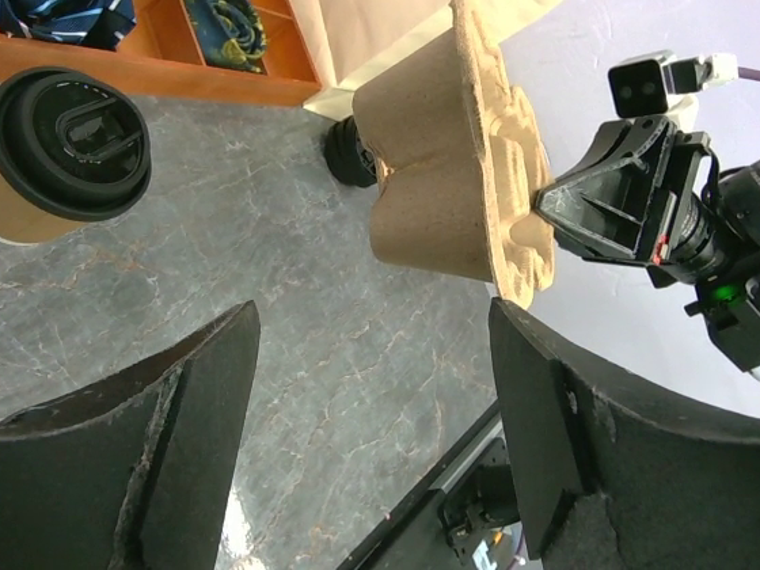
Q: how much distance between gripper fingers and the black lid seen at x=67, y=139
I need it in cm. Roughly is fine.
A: 22 cm.
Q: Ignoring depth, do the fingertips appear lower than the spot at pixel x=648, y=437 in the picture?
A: No.
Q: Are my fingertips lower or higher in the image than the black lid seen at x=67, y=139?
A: Lower.
